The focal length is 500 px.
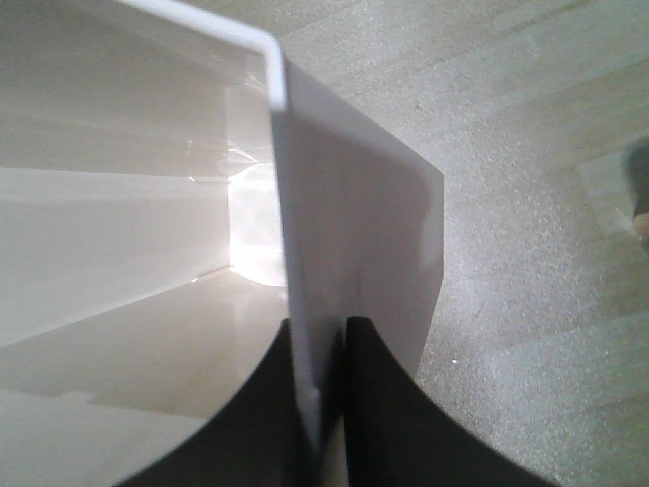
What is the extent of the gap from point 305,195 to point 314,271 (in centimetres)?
1.5

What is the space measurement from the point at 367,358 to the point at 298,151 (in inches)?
1.59

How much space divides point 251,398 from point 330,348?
0.027 metres

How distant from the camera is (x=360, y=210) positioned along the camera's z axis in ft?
0.423

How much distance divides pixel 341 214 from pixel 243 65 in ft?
0.134

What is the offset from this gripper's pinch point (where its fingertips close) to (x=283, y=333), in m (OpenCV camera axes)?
(-0.009, -0.008, -0.015)

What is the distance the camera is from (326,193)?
0.102 meters

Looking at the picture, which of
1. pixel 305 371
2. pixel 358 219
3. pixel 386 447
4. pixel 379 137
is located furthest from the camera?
pixel 379 137

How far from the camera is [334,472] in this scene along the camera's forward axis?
9.2 centimetres

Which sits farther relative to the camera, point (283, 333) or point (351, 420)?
point (283, 333)

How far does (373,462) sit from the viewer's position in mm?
63

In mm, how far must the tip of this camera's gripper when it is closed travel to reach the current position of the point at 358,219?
33

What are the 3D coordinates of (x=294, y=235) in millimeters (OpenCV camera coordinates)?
(-5, 1, 84)

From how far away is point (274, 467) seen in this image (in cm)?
6.1

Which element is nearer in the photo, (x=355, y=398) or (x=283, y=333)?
(x=355, y=398)

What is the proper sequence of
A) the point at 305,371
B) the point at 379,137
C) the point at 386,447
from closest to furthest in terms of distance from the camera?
the point at 386,447
the point at 305,371
the point at 379,137

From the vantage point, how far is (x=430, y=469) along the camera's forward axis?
0.062m

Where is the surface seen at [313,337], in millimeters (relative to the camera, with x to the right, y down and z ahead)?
(-3, 22, 99)

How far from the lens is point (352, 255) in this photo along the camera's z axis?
4.81 inches

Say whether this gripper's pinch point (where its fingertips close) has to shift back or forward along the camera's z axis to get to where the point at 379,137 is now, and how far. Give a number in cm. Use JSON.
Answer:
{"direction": "forward", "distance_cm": 3.3}

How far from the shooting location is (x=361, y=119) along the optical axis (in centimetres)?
13.5

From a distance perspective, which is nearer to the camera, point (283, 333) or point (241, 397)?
point (241, 397)

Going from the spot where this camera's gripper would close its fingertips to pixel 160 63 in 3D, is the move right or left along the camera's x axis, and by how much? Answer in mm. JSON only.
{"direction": "left", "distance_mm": 46}

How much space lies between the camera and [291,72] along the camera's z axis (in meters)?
0.088

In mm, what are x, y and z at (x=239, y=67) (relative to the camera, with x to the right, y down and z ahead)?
(-21, -39, 122)

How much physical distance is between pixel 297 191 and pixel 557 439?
120.1cm

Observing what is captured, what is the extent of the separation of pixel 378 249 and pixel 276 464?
0.092m
